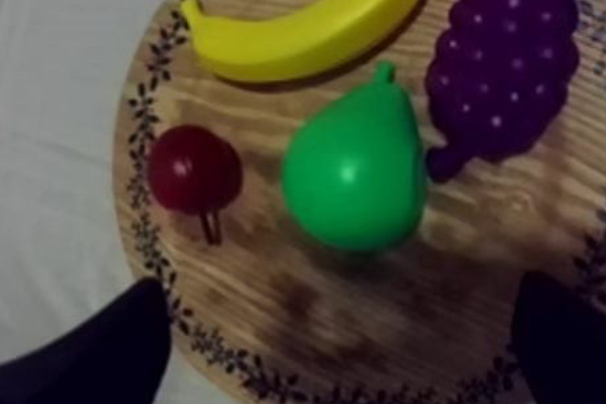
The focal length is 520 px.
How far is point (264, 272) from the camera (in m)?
0.30
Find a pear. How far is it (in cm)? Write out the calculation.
Position in the image: (353, 159)
Edge pixels: (319, 111), (414, 230)
Span in pixels = sqrt((414 - 319)**2 + (230 - 111)**2) = 152 px
Physical span ~ 7.0 cm
Depth = focal length * physical span / span in pixels = 520 * 7.0 / 152 = 23.9 cm
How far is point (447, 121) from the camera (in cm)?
23.2
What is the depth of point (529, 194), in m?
0.26
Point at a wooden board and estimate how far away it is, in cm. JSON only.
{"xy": [351, 341], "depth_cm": 28.3}
